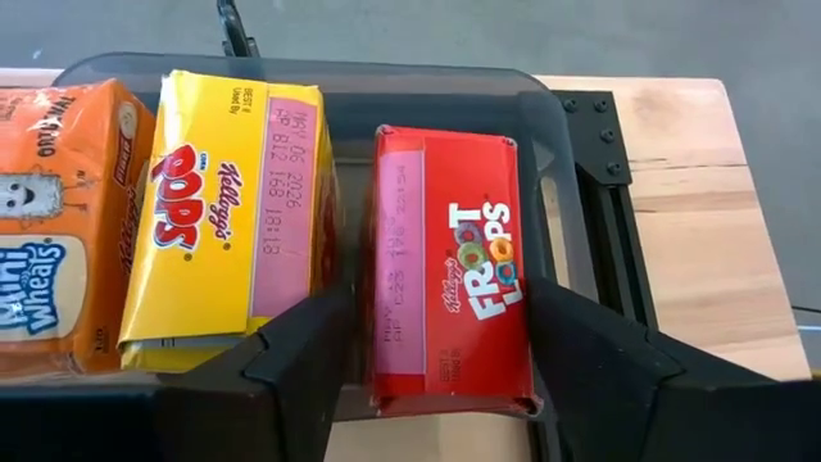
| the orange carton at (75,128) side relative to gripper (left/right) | left |
